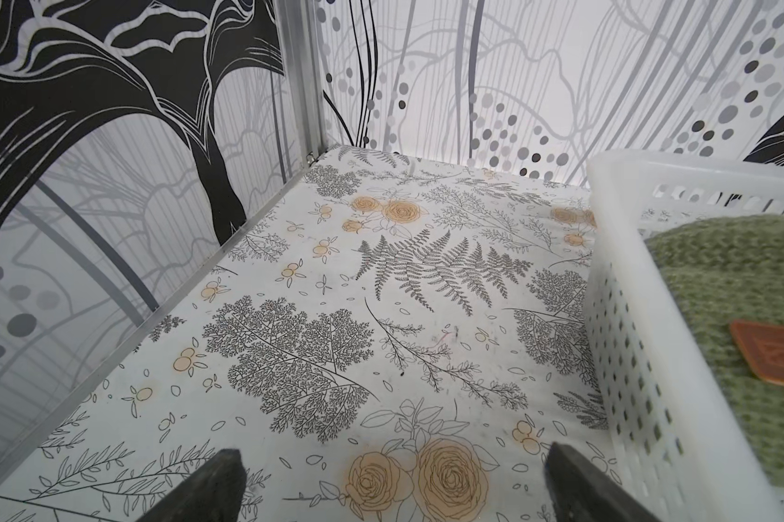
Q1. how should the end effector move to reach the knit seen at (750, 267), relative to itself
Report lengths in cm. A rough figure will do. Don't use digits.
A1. Right by eighteen centimetres, then up by two centimetres, then forward by eight centimetres

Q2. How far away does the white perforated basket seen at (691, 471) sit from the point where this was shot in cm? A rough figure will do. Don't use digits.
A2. Eight centimetres

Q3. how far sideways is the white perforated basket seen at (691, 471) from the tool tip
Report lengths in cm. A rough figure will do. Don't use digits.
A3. Right by eight centimetres

